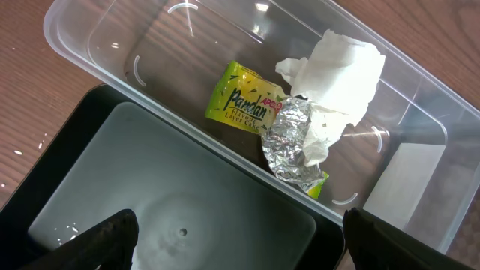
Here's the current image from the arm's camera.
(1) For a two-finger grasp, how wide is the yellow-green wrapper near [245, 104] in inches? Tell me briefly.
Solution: The yellow-green wrapper near [245, 104] is roughly 2.5in across.
